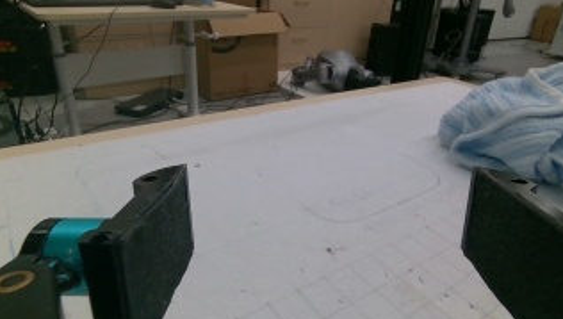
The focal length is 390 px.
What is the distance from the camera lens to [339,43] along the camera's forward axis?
325.2 centimetres

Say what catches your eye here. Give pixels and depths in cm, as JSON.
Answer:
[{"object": "towel", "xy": [528, 127], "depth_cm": 33.5}]

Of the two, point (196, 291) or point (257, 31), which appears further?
point (257, 31)

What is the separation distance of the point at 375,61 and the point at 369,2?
0.527 m

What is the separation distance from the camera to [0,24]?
2.206m

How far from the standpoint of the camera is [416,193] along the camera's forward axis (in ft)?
1.073

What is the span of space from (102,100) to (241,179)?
242.6 cm

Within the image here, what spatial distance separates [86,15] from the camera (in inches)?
53.42

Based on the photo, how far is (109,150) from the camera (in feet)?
1.232

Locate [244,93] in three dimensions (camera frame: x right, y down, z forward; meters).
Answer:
(-0.244, -0.441, 2.623)

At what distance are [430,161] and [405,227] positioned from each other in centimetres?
12.8

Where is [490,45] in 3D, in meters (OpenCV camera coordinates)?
(2.371, -1.291, 4.340)

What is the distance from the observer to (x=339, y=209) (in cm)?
30.0

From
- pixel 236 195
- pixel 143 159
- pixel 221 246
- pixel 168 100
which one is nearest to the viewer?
pixel 221 246

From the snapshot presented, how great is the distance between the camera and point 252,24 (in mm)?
2449

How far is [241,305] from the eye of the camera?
0.690 feet

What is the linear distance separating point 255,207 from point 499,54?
456.1 cm

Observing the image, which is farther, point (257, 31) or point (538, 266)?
point (257, 31)
